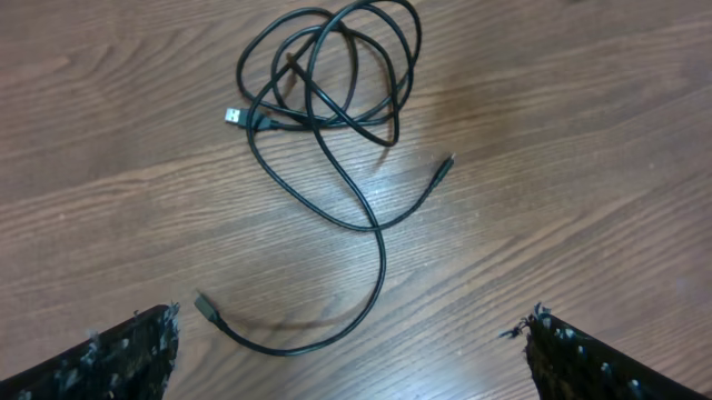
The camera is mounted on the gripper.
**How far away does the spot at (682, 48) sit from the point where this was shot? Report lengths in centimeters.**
39.2 centimeters.

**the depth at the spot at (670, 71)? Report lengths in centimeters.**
38.6 centimeters.

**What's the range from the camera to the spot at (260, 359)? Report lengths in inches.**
12.0 inches.

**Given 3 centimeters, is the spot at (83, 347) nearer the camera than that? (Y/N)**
N.

